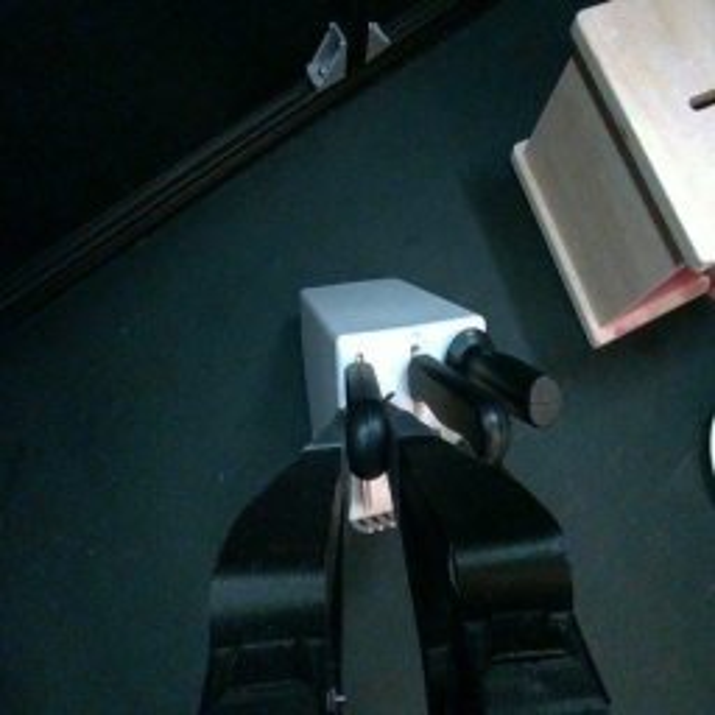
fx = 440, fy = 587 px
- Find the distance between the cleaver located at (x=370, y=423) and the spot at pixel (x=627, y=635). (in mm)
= 277
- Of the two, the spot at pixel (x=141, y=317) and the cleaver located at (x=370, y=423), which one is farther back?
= spot at pixel (x=141, y=317)
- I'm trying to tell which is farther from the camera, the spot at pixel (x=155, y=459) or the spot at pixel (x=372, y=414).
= spot at pixel (x=155, y=459)
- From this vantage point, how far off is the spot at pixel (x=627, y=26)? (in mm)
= 277
